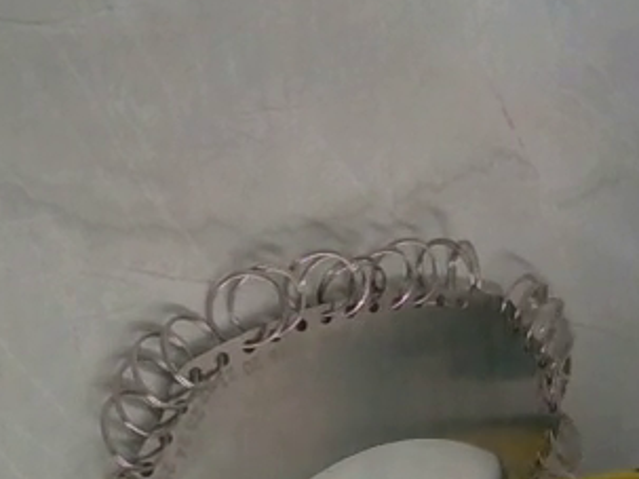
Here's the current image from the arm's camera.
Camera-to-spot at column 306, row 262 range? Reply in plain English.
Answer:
Roughly 264 millimetres from the viewpoint.
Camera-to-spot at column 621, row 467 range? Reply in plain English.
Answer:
Roughly 354 millimetres from the viewpoint.
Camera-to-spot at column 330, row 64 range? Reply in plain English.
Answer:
Roughly 271 millimetres from the viewpoint.
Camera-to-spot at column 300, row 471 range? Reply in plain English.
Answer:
Roughly 261 millimetres from the viewpoint.
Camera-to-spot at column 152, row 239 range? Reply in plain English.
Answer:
Roughly 234 millimetres from the viewpoint.
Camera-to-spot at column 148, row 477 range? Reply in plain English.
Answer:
Roughly 232 millimetres from the viewpoint.
